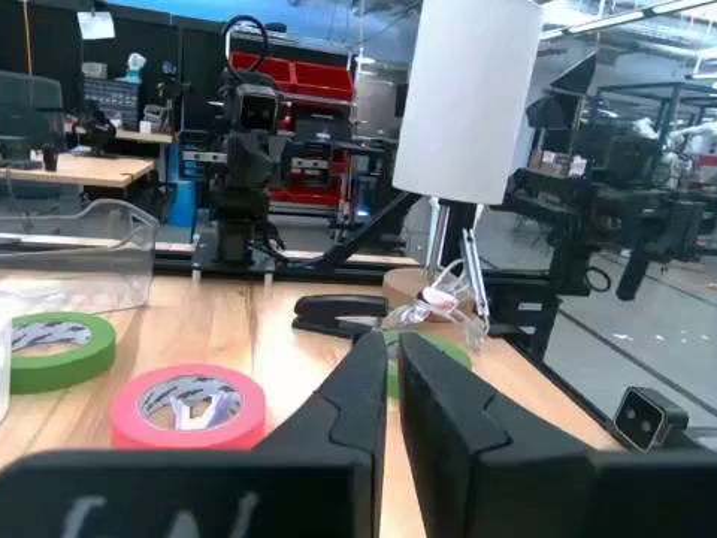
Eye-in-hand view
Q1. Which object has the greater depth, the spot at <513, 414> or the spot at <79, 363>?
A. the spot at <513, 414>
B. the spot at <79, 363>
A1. B. the spot at <79, 363>

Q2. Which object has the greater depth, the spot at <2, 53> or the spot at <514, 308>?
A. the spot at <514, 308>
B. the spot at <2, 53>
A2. B. the spot at <2, 53>

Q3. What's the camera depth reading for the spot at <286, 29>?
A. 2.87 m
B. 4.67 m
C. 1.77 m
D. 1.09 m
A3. B. 4.67 m

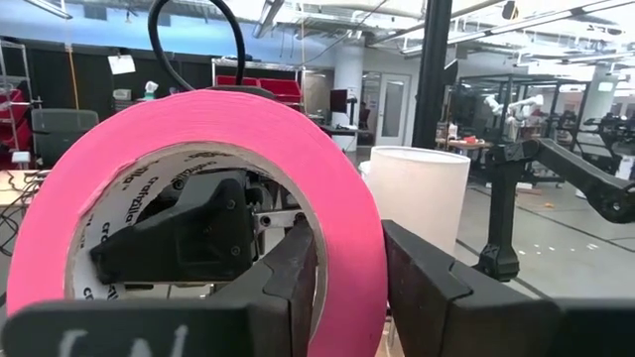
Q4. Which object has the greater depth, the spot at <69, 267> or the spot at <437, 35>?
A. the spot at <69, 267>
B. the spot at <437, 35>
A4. B. the spot at <437, 35>

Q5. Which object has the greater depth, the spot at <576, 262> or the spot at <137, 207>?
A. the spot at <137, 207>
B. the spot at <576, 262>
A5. B. the spot at <576, 262>

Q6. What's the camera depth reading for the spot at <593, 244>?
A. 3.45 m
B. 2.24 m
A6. A. 3.45 m

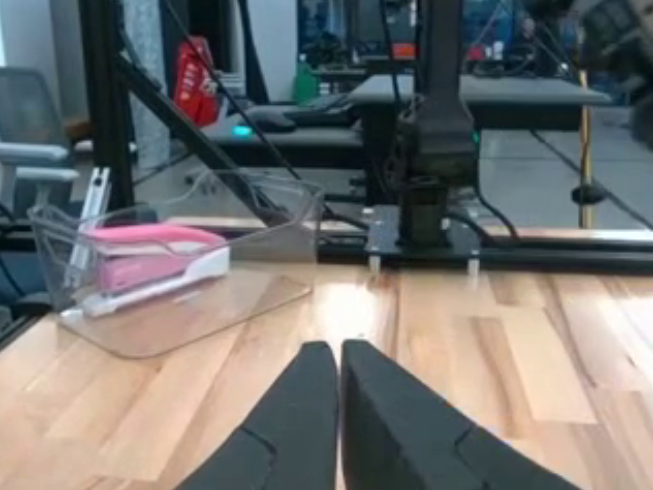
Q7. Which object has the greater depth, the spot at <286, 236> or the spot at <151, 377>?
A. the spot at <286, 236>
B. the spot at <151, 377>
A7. A. the spot at <286, 236>

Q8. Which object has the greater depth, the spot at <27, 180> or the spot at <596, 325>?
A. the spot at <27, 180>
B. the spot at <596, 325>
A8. A. the spot at <27, 180>

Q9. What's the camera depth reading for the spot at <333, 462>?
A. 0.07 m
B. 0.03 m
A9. A. 0.07 m

